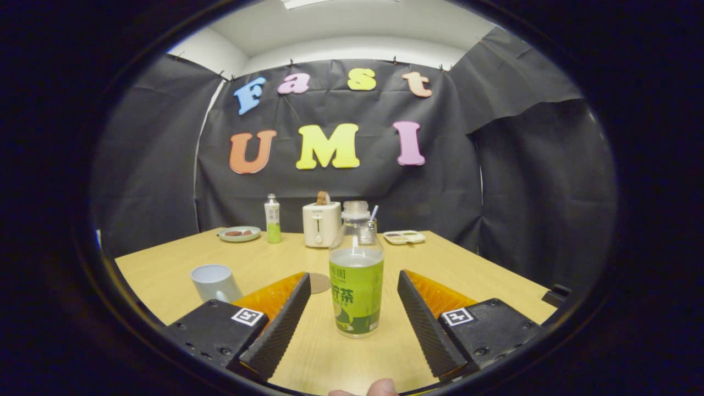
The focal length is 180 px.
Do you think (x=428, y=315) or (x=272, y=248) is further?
(x=272, y=248)

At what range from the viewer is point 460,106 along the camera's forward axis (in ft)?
2.626

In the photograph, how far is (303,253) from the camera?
53.5 centimetres

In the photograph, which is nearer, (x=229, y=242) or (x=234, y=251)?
(x=234, y=251)

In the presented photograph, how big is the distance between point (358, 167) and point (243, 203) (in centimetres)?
69.2

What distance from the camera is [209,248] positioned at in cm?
46.3

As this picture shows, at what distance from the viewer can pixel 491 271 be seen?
12.15 inches

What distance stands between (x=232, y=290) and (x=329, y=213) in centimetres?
44.8

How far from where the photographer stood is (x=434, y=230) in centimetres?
86.4

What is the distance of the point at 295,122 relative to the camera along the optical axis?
886 mm

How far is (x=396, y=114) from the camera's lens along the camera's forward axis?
34.99 inches

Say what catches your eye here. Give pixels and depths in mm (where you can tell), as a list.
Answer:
- toaster (322, 224): 596 mm
- tabletop (467, 269): 351 mm
- coaster (319, 282): 346 mm
- bottle (356, 278): 155 mm
- cup (214, 282)

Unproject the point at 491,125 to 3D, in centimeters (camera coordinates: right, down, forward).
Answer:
(68.0, -44.2, 60.6)

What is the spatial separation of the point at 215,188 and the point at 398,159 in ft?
3.628

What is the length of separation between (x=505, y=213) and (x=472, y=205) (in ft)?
0.699

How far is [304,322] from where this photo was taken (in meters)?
0.203

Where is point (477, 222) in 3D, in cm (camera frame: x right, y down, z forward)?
(64.9, 12.9, 78.6)

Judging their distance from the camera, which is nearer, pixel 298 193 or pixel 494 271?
pixel 494 271
